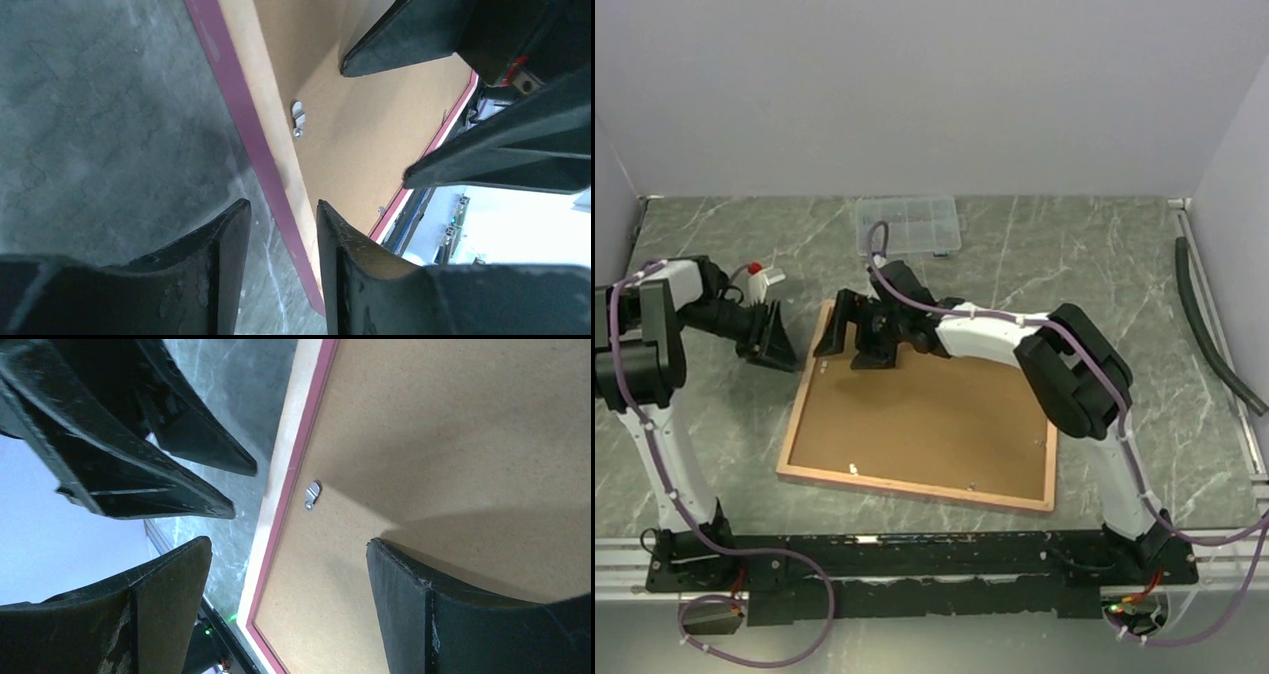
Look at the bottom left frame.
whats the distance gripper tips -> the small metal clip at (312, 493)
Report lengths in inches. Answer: Around 1.5 inches
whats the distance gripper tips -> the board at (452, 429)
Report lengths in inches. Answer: Around 3.4 inches
